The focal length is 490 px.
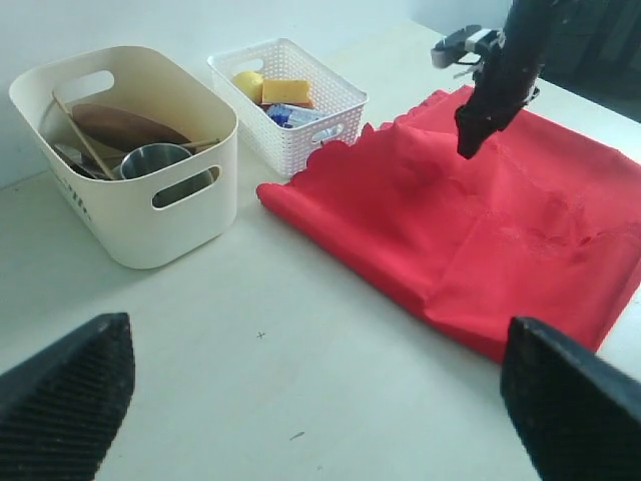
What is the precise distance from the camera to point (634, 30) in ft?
6.926

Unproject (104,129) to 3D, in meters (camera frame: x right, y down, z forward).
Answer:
(-0.245, -0.101, 0.568)

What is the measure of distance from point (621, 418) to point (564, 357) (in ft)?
0.058

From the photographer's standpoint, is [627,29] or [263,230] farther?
[627,29]

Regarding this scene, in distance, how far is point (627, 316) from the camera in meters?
0.544

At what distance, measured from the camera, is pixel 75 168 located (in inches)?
23.04

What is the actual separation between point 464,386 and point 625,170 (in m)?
0.423

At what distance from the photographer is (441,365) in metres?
0.488

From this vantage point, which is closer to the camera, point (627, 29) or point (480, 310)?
point (480, 310)

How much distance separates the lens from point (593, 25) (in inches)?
82.17

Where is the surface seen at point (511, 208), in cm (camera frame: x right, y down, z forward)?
(25.2, -1.2, 64.7)

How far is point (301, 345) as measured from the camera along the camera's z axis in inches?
19.48

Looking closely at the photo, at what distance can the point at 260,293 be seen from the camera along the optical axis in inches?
21.13

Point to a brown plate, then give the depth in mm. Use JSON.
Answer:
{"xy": [124, 126], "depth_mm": 561}

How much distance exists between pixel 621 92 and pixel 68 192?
7.745 ft

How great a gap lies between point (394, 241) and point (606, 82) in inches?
83.43

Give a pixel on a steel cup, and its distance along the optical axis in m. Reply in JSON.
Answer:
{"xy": [155, 160], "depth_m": 0.560}

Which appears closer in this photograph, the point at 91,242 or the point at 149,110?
the point at 91,242

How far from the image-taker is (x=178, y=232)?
1.730ft
